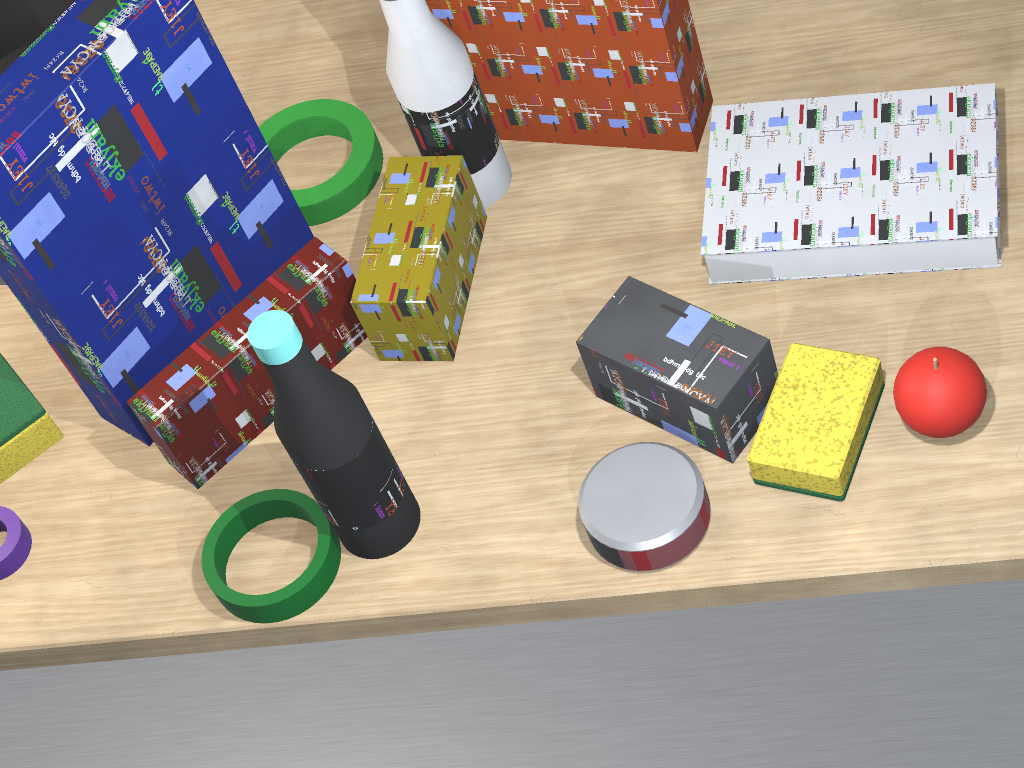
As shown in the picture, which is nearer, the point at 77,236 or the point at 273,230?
the point at 77,236

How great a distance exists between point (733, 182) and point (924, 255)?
150mm

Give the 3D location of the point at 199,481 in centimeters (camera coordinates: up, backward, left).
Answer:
(-7.1, -155.8, 22.6)

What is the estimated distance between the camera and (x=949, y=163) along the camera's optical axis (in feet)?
4.983

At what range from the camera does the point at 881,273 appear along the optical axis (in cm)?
152.2

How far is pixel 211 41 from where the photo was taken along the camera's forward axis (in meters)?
1.474

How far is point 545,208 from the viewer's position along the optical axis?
163.5 cm

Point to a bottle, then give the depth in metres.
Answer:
(335,443), 1.379 metres

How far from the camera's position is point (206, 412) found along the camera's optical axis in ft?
5.002

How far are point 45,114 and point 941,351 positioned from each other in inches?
23.67

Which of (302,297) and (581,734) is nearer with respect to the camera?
(302,297)

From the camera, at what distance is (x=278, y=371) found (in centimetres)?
133.6

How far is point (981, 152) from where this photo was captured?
1518mm

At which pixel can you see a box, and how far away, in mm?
(230, 377), 1523 mm

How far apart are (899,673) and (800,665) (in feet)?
0.334

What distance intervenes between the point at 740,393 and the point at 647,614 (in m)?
0.908

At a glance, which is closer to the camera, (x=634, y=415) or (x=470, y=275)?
(x=634, y=415)

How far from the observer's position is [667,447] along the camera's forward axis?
144.1 cm

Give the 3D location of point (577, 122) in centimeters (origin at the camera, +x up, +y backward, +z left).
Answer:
(19.9, -164.0, -5.0)
